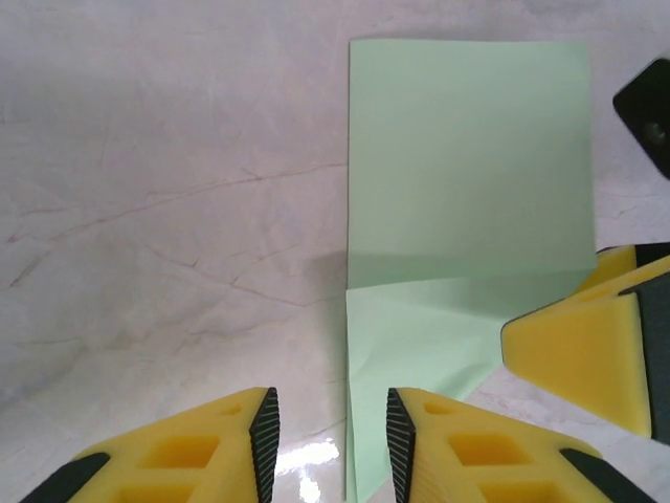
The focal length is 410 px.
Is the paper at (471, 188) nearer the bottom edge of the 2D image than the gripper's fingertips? No.
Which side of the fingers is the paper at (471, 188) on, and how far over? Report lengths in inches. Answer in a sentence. The side offset from the fingertips to the paper at (471, 188) works out to 2.8 in to the right.
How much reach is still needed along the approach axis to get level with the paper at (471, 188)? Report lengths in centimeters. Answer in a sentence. Depth-wise, along the approach, the paper at (471, 188) lies in front of the fingers by 13.4 cm.
